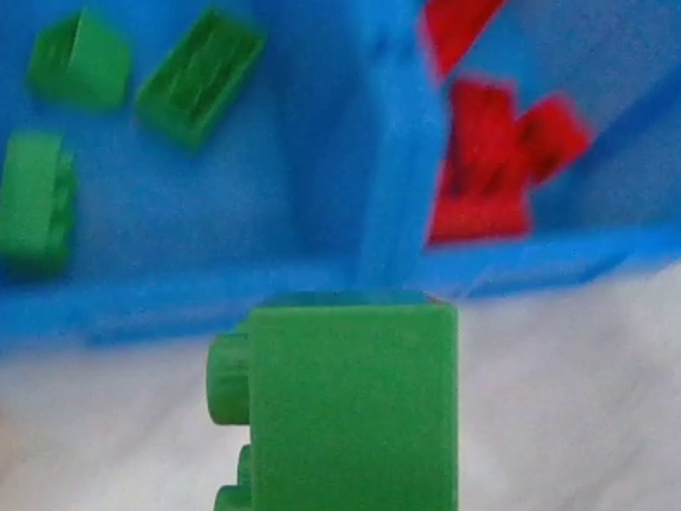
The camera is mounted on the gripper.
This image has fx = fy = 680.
need distance point (x=170, y=205) to the green brick located at (x=349, y=473)
Tell me briefly. Answer: ~10.0 inches
